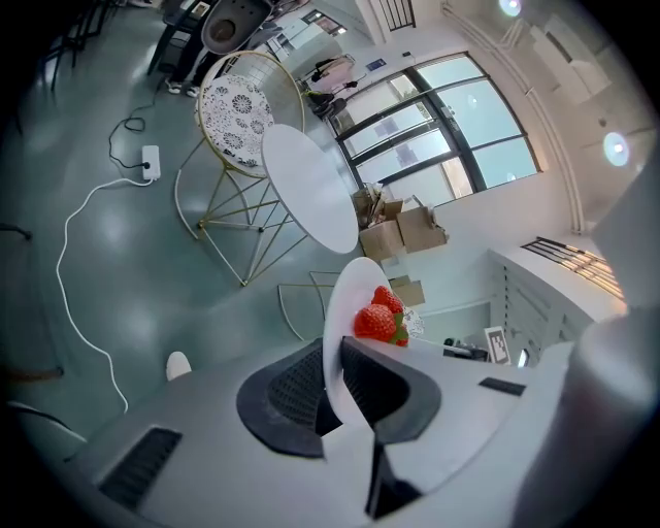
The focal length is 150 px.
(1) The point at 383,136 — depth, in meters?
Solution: 2.900
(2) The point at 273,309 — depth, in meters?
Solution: 0.946
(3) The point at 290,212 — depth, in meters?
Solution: 0.325
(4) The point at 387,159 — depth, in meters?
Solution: 3.070
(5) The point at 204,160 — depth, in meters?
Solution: 0.725
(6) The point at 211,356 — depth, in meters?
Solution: 0.566
